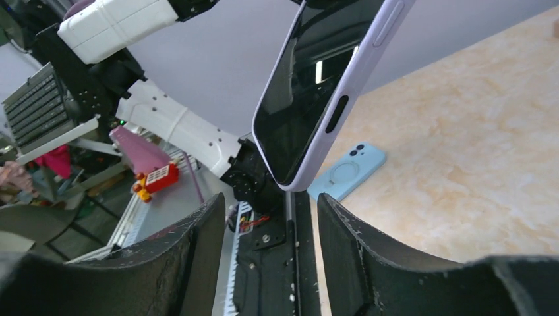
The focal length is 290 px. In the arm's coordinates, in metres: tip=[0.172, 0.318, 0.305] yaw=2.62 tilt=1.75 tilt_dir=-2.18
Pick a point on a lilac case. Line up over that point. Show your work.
Lilac case: pixel (397, 13)
Where the gripper would land: below the image
Error right in the image ≈ 0.082 m
Error up in the image ≈ 0.014 m
Image right, in the arm's axes = (cos(yaw), sin(yaw)) = (cos(2.62), sin(2.62)) = (-0.867, 0.498)
Image up, in the arm's axes = (-sin(yaw), cos(yaw)) = (-0.498, -0.867)
Move = error right × image right + error up × image up = 0.082 × (-0.867, 0.498) + 0.014 × (-0.498, -0.867) = (-0.078, 0.029) m
Target = tip + move = (0.172, 0.318) + (-0.078, 0.029) = (0.094, 0.347) m
Distance to move = √((-0.078)² + 0.029²) = 0.083 m
Lined up already (within 0.02 m)? 0.083 ≥ 0.02, so no
